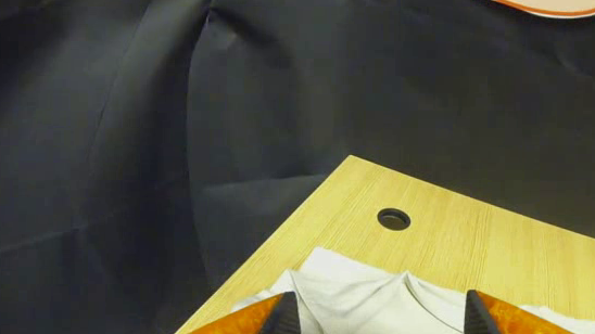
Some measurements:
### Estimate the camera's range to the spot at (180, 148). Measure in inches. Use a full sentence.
The spot at (180, 148) lies at roughly 25.4 in from the camera.

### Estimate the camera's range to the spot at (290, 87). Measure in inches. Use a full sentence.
The spot at (290, 87) lies at roughly 20.1 in from the camera.

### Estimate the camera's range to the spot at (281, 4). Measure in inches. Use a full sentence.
The spot at (281, 4) lies at roughly 17.1 in from the camera.

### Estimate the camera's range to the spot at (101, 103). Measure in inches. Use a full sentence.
The spot at (101, 103) lies at roughly 20.1 in from the camera.

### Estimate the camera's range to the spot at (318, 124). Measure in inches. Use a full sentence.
The spot at (318, 124) lies at roughly 20.9 in from the camera.

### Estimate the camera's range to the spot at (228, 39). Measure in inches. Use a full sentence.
The spot at (228, 39) lies at roughly 19.1 in from the camera.

